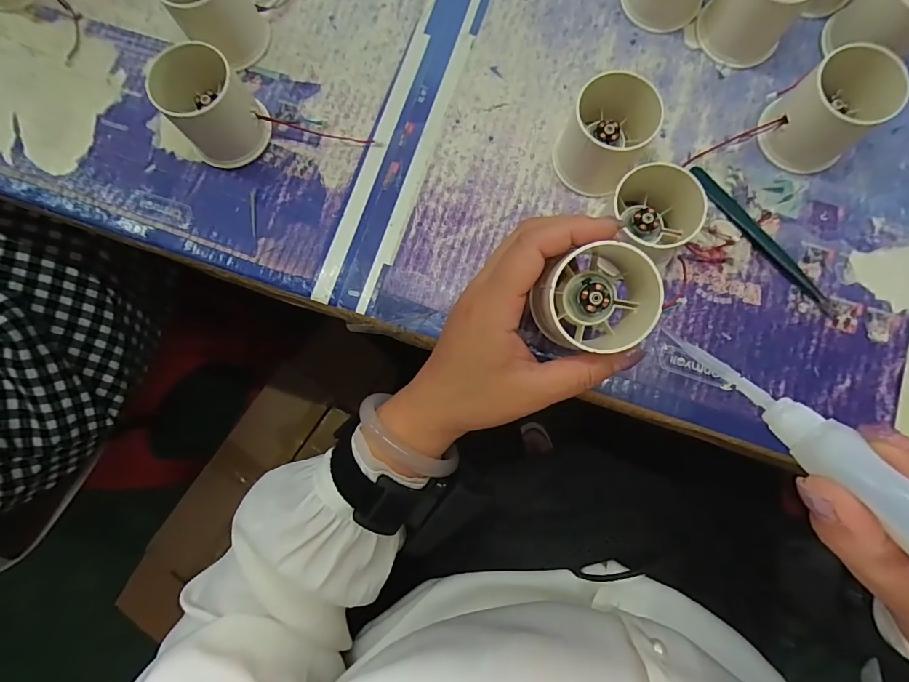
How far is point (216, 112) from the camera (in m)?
0.26
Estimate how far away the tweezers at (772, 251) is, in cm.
28.3
